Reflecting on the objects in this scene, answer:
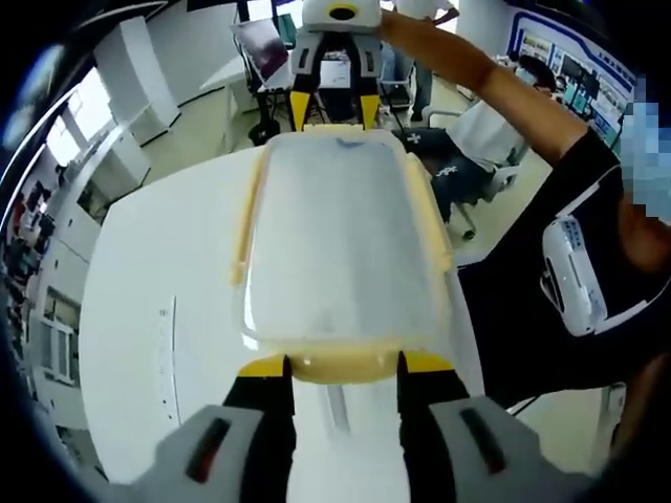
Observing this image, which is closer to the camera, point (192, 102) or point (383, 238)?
point (383, 238)

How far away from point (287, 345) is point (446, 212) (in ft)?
2.960

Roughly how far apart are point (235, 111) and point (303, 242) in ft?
10.278

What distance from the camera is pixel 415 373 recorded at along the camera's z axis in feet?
0.262

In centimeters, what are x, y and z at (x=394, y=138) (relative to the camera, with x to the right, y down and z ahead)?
(5.5, -11.6, 20.2)

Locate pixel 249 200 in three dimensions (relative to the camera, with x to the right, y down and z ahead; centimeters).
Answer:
(-7.4, -4.1, 16.4)

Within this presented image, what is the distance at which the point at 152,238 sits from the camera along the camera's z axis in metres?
0.451

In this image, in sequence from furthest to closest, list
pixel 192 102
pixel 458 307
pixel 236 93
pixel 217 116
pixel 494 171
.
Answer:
1. pixel 192 102
2. pixel 217 116
3. pixel 236 93
4. pixel 494 171
5. pixel 458 307

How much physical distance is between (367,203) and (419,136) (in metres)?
1.020

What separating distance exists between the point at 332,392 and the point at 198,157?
2471 millimetres

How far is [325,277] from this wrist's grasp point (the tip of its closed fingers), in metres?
0.041

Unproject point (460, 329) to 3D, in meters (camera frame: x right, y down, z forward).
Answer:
(0.207, 0.135, 0.324)

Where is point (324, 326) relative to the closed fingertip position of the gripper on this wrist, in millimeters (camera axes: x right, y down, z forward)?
(-7, -5, 5)

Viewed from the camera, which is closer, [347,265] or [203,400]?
[347,265]

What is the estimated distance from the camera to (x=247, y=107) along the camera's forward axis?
2.149 meters

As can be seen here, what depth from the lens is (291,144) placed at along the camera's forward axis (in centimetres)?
19.5

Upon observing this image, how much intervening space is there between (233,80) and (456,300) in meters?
2.108

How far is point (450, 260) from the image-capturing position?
141 millimetres

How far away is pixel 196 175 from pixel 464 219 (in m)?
1.542

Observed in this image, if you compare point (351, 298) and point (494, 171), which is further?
point (494, 171)

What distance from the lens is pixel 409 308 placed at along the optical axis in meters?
0.136

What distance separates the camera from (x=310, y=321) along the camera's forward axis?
131mm

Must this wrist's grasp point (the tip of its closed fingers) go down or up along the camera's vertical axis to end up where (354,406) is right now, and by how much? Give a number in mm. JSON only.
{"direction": "down", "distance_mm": 188}

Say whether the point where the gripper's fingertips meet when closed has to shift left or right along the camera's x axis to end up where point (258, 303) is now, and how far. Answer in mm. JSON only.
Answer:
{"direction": "left", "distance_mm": 51}

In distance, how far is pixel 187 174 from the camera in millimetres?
562

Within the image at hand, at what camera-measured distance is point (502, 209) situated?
1.406 m

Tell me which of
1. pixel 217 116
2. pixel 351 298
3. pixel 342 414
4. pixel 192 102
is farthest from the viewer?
pixel 192 102
